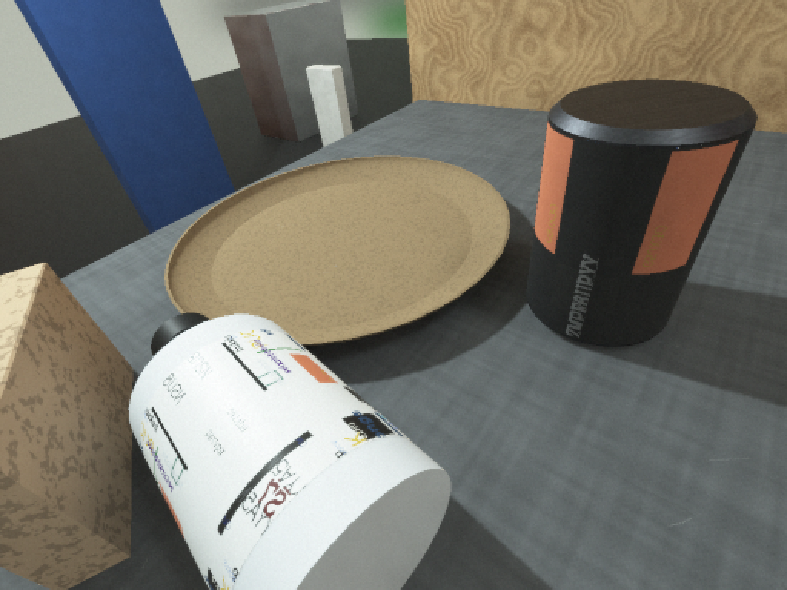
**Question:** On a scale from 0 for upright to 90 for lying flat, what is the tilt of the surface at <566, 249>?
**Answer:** Around 0°

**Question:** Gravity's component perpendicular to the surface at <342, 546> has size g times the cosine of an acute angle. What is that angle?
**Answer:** Around 89°

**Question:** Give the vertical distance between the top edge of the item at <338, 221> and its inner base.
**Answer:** Around 1.4cm

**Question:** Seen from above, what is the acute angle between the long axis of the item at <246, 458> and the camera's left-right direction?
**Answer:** Around 46°

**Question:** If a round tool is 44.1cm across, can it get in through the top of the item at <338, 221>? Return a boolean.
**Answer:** False

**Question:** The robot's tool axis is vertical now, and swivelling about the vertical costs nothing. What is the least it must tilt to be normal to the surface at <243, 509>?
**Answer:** Around 26°

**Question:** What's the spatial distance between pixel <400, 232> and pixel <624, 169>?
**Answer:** Around 17.9cm

